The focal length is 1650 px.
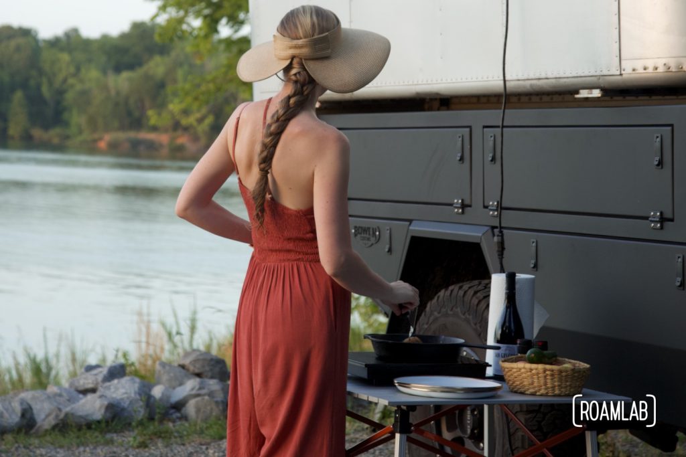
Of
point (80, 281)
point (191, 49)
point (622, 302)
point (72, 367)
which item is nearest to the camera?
point (622, 302)

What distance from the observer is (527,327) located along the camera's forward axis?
598 cm

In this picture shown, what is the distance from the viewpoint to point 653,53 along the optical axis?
6.16 m

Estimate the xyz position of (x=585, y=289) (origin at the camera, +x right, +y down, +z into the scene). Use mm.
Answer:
(978, 246, 6650)

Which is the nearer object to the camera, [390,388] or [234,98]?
[390,388]

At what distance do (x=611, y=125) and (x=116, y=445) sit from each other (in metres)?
4.54

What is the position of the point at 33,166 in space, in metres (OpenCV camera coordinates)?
(-14.45, -2.87, 77.00)

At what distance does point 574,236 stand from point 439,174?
1.19 m

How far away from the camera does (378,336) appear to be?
18.8ft

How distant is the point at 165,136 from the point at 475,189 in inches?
1677

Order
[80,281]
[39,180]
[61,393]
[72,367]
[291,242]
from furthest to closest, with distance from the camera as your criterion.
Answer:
[39,180] → [80,281] → [72,367] → [61,393] → [291,242]

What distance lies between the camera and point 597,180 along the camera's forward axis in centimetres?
653

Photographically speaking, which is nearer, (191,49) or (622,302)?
(622,302)

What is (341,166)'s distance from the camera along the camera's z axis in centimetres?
485

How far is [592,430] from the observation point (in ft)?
17.2

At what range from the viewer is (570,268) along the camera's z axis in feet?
22.1

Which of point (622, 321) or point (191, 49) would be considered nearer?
point (622, 321)

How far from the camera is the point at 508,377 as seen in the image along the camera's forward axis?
5.32 metres

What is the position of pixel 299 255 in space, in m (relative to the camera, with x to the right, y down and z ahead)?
(-0.13, 0.09, 5.12)

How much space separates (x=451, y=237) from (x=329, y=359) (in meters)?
2.61

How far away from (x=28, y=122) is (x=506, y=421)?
65.3m

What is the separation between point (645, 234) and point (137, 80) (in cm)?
5371

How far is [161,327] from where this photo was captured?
16807 millimetres
